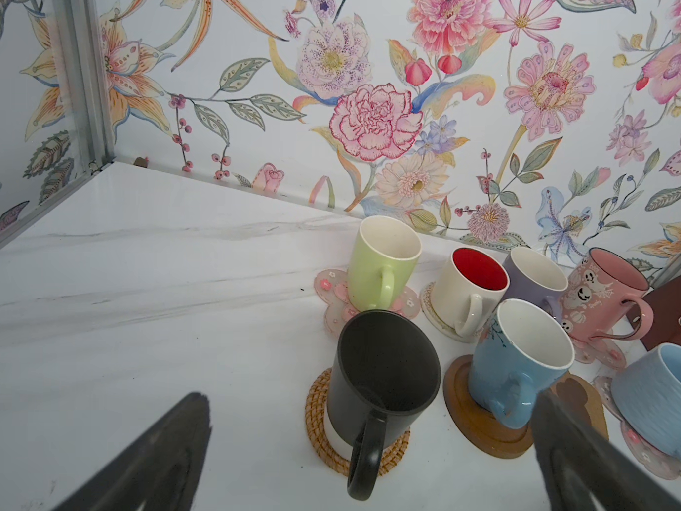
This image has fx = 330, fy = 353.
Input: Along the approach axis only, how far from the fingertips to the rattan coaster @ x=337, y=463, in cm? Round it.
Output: Approx. 11 centimetres.
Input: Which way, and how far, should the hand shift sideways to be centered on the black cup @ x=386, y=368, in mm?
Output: Right 18 millimetres.
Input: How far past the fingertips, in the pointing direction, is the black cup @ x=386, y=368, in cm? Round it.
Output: Approx. 17 centimetres.
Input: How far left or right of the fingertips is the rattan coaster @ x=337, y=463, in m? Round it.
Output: Left 0.03 metres.
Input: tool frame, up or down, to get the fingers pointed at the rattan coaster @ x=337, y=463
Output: Down.
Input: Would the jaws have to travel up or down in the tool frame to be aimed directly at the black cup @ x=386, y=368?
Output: Down.
